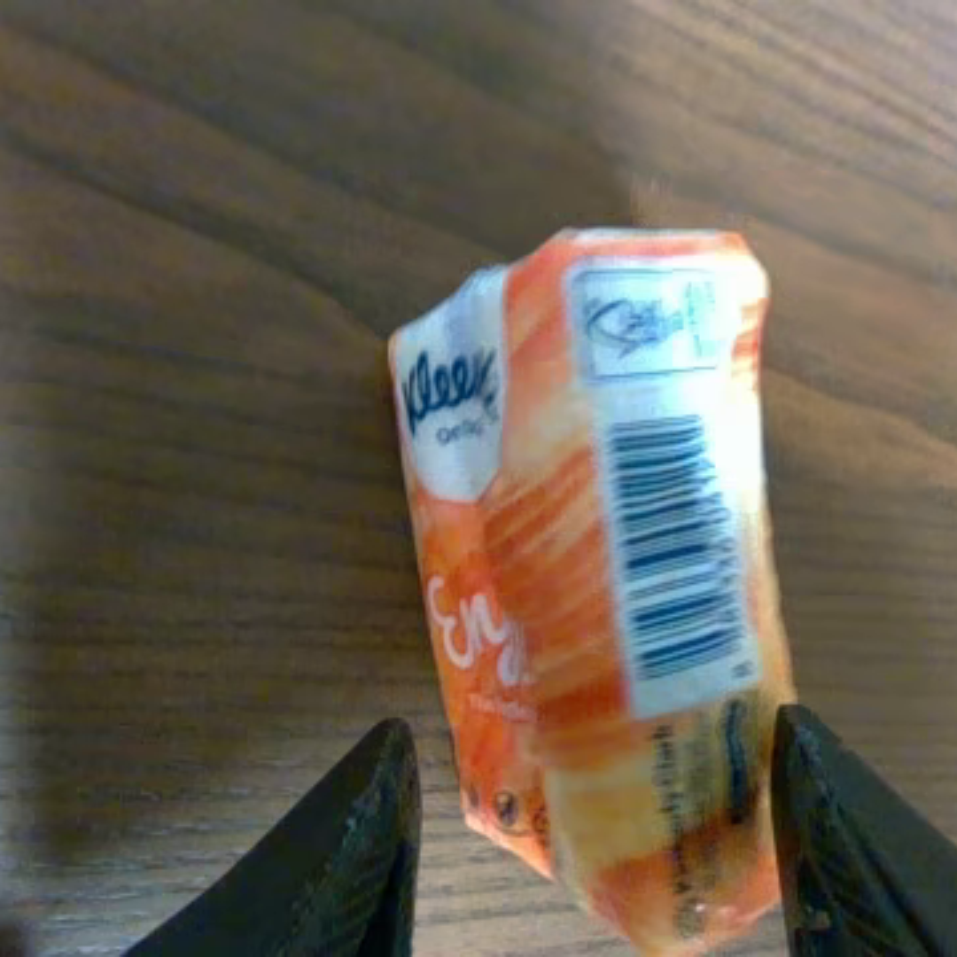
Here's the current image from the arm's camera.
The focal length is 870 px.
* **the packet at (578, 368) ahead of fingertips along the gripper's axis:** 0.8 cm
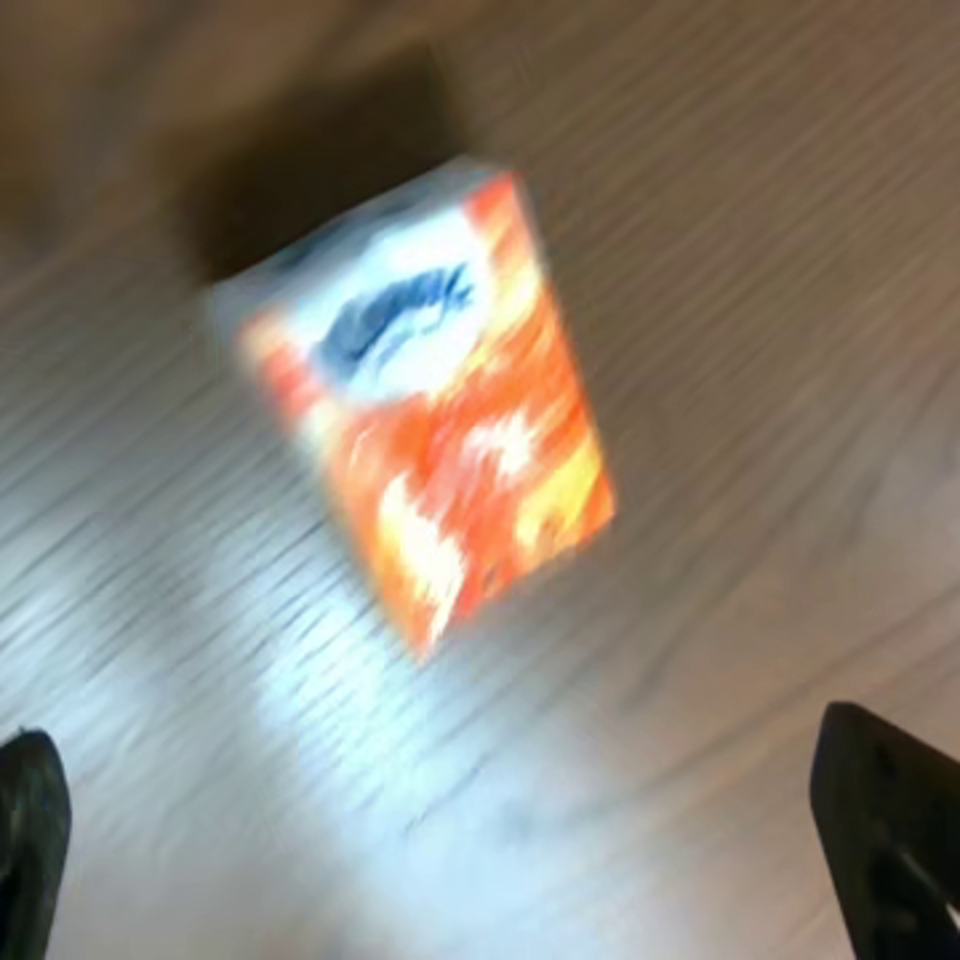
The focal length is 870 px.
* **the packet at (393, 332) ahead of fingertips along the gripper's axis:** 6.5 cm
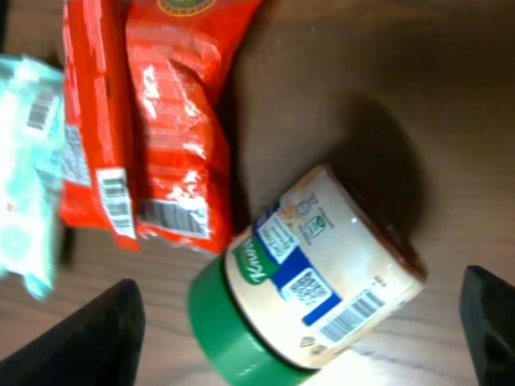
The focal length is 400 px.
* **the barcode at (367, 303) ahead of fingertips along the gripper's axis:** 3.9 cm
